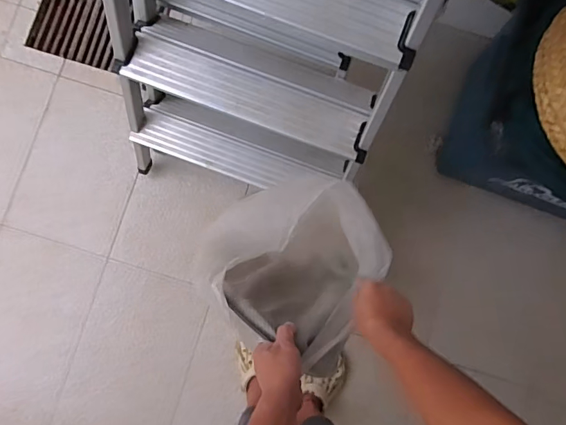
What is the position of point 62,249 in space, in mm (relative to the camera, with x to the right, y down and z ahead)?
(-581, 97, 1143)

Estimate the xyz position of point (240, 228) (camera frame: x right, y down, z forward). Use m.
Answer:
(-0.066, 0.026, 0.682)

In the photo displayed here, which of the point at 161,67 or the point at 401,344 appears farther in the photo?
the point at 161,67

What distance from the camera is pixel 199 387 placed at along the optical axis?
113.3 centimetres

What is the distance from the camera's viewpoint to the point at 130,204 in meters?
1.170

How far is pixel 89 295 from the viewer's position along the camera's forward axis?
114.8cm

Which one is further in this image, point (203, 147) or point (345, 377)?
point (345, 377)

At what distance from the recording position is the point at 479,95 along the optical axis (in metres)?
1.120

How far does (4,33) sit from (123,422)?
1106 millimetres

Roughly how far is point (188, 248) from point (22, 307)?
44.5 centimetres

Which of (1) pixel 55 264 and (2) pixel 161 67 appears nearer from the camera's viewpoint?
(2) pixel 161 67

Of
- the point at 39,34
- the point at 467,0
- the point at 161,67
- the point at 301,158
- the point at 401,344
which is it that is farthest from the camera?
the point at 39,34

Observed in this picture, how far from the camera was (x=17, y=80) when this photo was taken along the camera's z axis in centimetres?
119.4

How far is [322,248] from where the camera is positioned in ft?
2.783

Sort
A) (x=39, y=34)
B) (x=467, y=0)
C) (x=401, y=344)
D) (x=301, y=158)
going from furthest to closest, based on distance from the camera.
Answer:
(x=39, y=34) > (x=467, y=0) > (x=301, y=158) > (x=401, y=344)

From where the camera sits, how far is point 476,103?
113.8cm

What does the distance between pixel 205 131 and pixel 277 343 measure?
0.578 meters

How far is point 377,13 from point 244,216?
0.346 metres

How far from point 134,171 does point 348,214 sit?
744 millimetres

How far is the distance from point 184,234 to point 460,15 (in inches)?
36.62

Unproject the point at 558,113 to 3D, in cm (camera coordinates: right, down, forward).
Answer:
(46.2, -16.7, 73.1)

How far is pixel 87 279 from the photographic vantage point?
1147 mm

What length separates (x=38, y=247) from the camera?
113.6 cm
